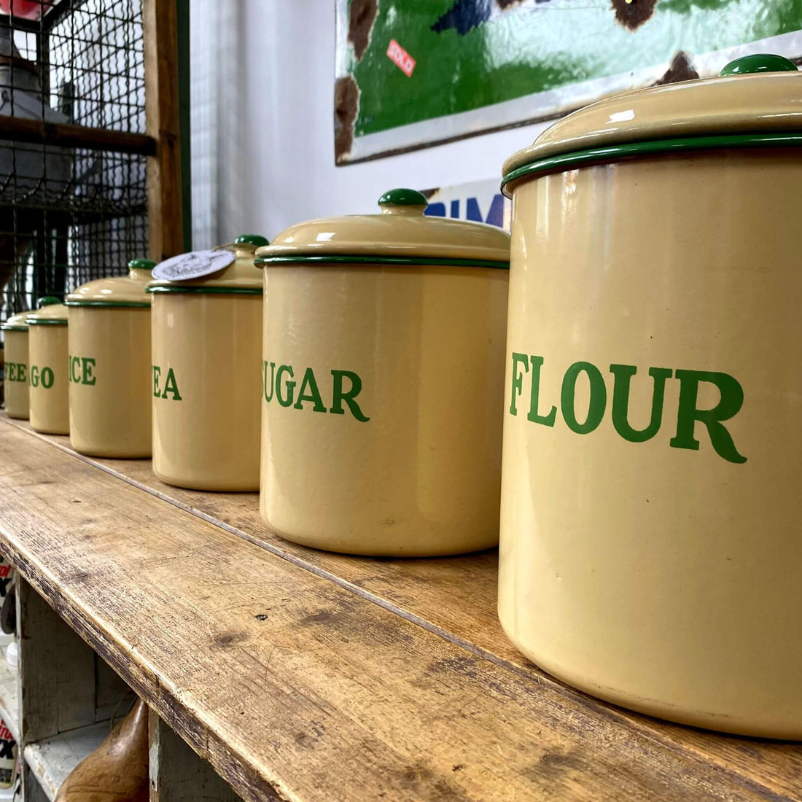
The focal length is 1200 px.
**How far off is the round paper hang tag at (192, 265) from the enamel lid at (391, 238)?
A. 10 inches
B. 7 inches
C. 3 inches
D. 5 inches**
A

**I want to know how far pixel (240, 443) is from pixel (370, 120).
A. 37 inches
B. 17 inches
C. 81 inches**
B

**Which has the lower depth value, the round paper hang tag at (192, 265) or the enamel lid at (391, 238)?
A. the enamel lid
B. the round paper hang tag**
A

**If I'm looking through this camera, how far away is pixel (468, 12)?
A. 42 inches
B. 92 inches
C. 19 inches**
A

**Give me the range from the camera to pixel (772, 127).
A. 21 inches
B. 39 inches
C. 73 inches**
A

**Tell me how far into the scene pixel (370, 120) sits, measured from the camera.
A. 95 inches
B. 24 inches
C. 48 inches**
C

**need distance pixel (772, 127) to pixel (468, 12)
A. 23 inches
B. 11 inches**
A

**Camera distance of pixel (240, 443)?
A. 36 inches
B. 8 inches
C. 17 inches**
A

